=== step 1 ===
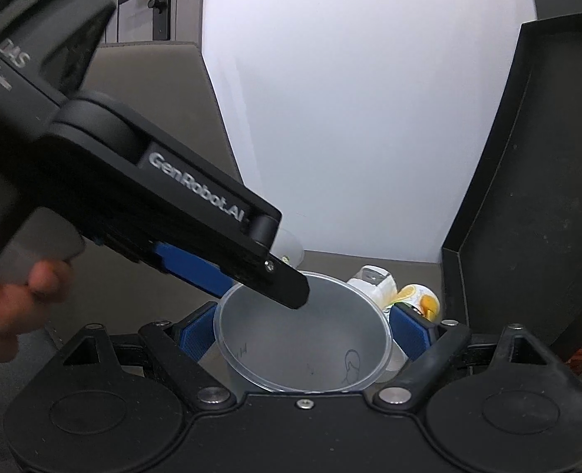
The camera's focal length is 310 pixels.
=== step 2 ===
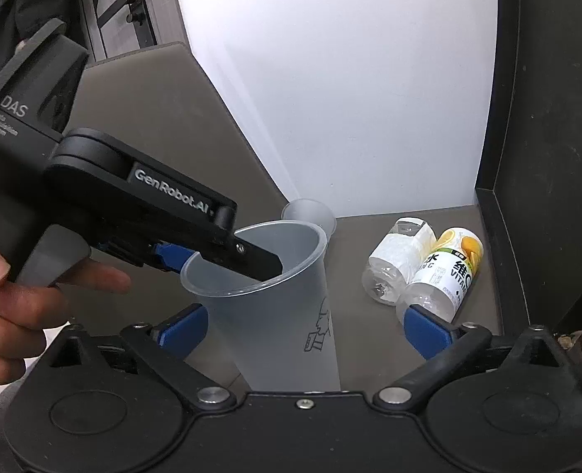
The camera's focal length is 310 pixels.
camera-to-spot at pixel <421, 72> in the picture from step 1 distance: 37.2 cm
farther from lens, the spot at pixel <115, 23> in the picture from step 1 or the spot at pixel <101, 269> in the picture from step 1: The spot at pixel <115, 23> in the picture from step 1
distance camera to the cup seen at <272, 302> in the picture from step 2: 14.0 cm
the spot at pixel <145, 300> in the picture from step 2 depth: 29.4 cm
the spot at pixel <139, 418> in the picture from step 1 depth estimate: 4.6 cm
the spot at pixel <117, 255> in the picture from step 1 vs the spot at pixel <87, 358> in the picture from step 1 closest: The spot at pixel <87, 358> in the picture from step 1
